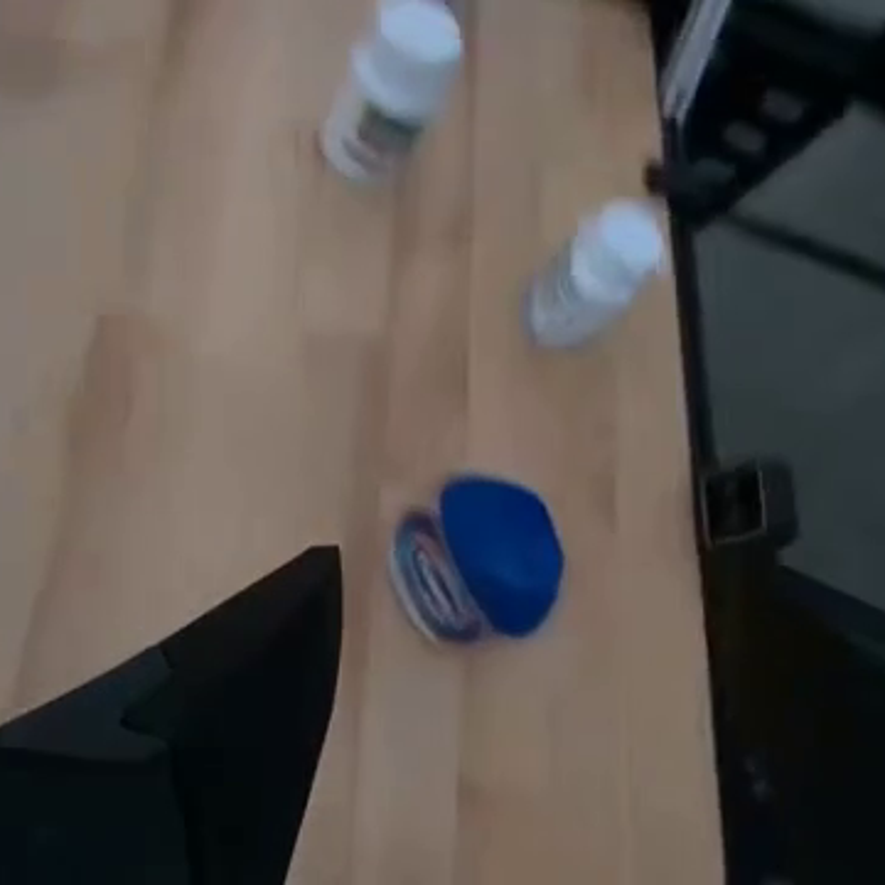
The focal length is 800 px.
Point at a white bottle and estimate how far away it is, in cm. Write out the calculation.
Pixel: (406, 52)
Opposite edges: (350, 68), (436, 111)
Apparent size = sqrt((436 - 350)^2 + (111 - 68)^2) = 96 px
Real size: about 4.7 cm
Depth = focal length * real size / apparent size = 800 * 4.7 / 96 = 39.2 cm
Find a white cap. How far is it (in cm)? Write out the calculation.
Pixel: (620, 234)
Opposite edges: (594, 274), (653, 215)
Apparent size = sqrt((653 - 594)^2 + (274 - 215)^2) = 83 px
Real size: about 4.5 cm
Depth = focal length * real size / apparent size = 800 * 4.5 / 83 = 43.4 cm
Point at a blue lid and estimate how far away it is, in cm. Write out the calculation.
Pixel: (500, 537)
Opposite edges: (480, 478), (531, 630)
Apparent size = sqrt((531 - 480)^2 + (630 - 478)^2) = 160 px
Real size: about 6.4 cm
Depth = focal length * real size / apparent size = 800 * 6.4 / 160 = 32.0 cm
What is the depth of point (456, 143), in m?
0.49
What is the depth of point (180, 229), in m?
0.40
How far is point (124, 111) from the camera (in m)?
0.40
